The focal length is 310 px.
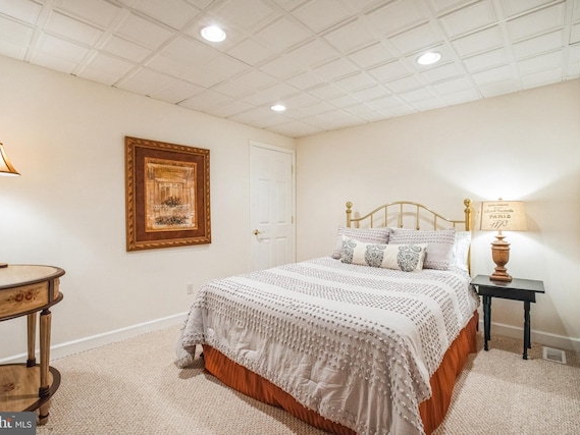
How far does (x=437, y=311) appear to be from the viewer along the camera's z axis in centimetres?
190

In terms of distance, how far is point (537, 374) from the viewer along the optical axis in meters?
2.26

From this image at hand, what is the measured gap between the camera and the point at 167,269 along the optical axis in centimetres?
331

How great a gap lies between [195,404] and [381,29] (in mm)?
2655

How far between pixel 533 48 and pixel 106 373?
3.89 metres

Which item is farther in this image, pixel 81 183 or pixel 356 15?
pixel 81 183

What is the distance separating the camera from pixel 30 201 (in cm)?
245

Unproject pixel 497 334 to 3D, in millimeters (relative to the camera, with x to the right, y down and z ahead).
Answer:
(2050, 1155, 3041)

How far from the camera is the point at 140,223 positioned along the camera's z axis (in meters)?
3.06

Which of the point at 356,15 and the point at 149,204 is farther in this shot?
the point at 149,204

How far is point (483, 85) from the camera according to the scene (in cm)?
278

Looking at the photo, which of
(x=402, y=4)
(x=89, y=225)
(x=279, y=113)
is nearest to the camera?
(x=402, y=4)

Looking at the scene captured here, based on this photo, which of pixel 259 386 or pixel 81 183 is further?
pixel 81 183

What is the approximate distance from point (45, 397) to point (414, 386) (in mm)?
2040

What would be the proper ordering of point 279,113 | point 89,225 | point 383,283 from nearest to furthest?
1. point 383,283
2. point 89,225
3. point 279,113

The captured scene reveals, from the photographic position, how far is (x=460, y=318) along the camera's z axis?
7.28ft

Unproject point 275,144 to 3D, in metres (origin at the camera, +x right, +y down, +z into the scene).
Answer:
(-0.21, -1.06, 4.46)

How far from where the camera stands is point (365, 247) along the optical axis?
122 inches

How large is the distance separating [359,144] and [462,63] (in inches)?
68.6

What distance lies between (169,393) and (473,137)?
3.53 metres

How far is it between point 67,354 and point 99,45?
96.6 inches

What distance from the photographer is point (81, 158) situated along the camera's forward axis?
2708mm

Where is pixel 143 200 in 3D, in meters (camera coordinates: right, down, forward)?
(-1.46, -0.17, 3.08)
